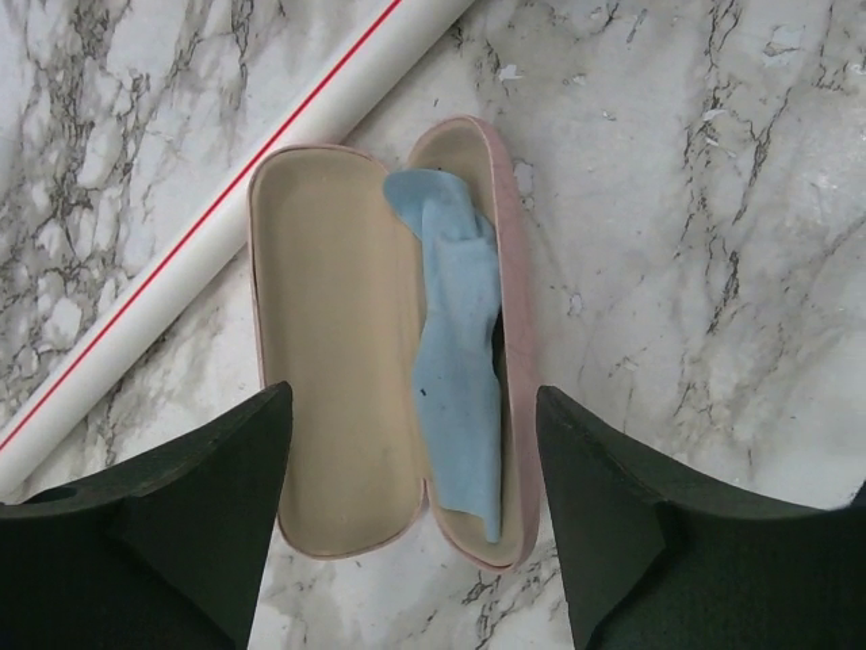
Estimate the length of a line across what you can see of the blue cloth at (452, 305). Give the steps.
Physical size ≈ 13.7 cm
Edges: (432, 169), (487, 539)
Size in pixels = √((487 − 432)² + (539 − 169)²) = 374 px
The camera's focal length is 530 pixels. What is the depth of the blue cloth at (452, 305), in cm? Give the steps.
Depth = focal length × physical size / size in pixels = 530 × 13.7 / 374 = 19.4 cm
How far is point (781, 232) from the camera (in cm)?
18.4
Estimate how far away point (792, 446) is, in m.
0.187
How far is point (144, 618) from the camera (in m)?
0.074
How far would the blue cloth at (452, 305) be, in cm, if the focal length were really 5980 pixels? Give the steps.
Depth = focal length × physical size / size in pixels = 5980 × 13.7 / 374 = 219.1 cm
